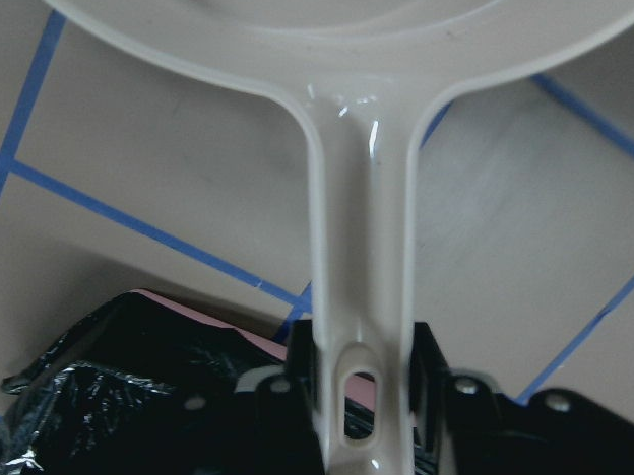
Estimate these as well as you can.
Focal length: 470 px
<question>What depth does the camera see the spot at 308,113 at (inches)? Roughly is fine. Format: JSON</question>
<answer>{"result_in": 6}</answer>
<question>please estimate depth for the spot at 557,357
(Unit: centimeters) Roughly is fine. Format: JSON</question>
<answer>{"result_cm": 41}</answer>
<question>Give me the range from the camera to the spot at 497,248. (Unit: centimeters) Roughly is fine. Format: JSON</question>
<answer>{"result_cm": 37}</answer>
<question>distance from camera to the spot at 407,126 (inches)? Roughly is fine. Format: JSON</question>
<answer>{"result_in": 6}</answer>
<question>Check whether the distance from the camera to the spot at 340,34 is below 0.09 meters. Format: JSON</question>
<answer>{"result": false}</answer>
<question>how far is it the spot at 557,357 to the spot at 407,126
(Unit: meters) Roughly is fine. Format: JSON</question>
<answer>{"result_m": 0.35}</answer>
